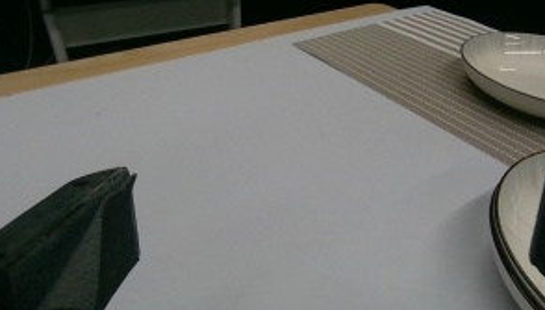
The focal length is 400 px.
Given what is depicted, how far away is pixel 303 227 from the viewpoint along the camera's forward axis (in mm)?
252

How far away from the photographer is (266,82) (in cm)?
41.2

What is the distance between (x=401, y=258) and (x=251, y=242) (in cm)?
9.0

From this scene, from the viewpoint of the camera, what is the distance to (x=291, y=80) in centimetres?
41.6

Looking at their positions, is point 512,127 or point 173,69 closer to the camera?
point 512,127

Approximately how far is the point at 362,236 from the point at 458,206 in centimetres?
7.8

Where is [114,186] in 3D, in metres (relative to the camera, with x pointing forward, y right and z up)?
(0.080, -0.031, -0.006)

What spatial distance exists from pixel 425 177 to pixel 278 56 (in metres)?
0.24

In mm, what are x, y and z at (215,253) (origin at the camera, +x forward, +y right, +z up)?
(234, -33, -57)

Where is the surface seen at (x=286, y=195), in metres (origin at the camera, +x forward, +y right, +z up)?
(0.276, 0.010, -0.028)

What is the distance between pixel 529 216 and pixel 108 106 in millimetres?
339

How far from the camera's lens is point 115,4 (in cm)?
159.2

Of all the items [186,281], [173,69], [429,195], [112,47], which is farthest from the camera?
[112,47]

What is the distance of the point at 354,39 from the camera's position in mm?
510

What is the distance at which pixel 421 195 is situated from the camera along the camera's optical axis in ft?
0.91

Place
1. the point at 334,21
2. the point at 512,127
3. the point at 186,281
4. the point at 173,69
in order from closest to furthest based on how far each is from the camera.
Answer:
the point at 186,281 < the point at 512,127 < the point at 173,69 < the point at 334,21

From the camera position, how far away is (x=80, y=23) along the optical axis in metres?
1.56

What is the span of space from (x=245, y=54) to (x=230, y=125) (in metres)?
0.15

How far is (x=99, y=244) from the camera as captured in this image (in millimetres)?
74

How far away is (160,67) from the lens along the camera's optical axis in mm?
435

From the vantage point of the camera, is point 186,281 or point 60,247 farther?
point 186,281

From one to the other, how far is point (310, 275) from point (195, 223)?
7.9 centimetres
